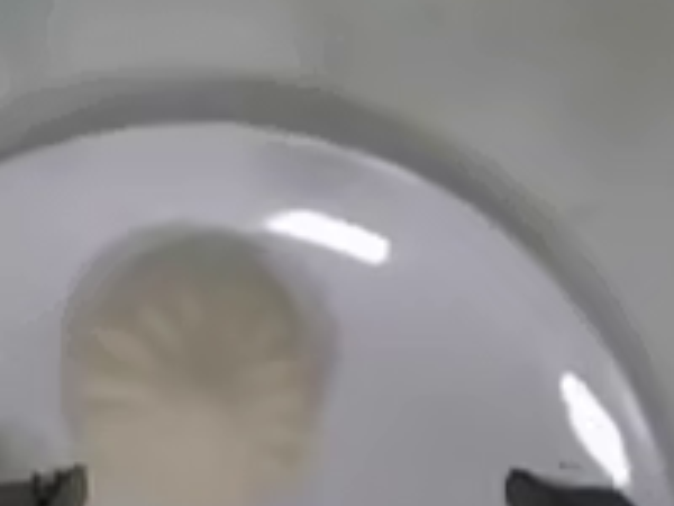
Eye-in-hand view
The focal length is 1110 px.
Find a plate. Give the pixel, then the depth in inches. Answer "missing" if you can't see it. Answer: [510, 335], 14.8 inches
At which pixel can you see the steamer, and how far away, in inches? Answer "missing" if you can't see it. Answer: missing
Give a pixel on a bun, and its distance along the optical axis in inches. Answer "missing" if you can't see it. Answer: [200, 366], 14.2 inches
